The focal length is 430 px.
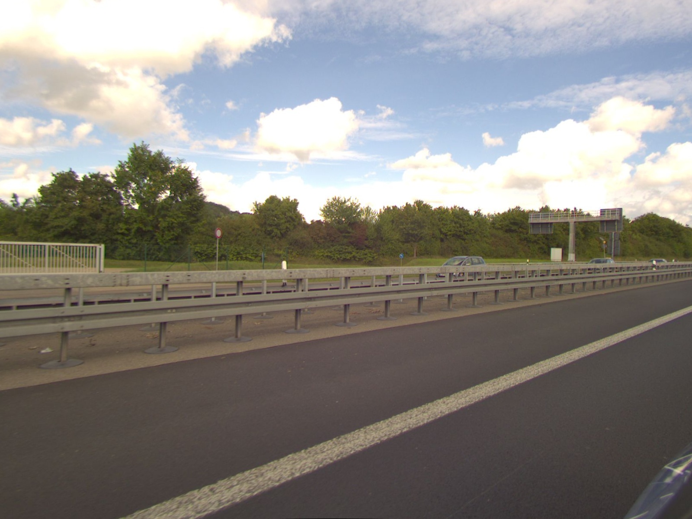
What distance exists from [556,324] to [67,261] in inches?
938

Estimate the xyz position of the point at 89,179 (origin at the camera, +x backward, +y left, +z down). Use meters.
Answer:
(-41.55, 25.35, -7.61)

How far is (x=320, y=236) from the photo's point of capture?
2906 inches

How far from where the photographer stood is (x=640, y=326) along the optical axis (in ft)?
30.2

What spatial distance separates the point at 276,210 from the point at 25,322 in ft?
218

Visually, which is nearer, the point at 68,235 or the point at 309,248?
the point at 68,235

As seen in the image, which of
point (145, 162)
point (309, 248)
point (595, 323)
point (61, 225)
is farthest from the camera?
point (309, 248)

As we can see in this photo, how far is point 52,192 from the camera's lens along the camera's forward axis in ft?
131

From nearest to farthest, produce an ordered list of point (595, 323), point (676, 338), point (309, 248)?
point (676, 338) → point (595, 323) → point (309, 248)

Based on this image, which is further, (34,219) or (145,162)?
(145,162)

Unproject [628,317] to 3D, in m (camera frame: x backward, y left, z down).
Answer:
(-10.71, -6.89, 1.36)

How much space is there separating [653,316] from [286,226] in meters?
63.6

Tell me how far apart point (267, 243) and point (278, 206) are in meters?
6.33

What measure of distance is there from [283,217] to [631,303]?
61.6 m

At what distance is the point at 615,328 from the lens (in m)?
9.14

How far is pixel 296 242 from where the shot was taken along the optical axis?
7155 centimetres

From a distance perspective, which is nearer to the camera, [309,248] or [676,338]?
[676,338]

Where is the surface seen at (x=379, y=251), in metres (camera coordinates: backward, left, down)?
(-78.17, -6.04, -1.31)

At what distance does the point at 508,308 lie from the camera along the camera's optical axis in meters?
12.3

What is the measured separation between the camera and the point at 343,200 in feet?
259

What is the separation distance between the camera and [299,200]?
7305 cm

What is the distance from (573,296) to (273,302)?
42.9 feet

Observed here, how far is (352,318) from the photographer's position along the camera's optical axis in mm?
9603
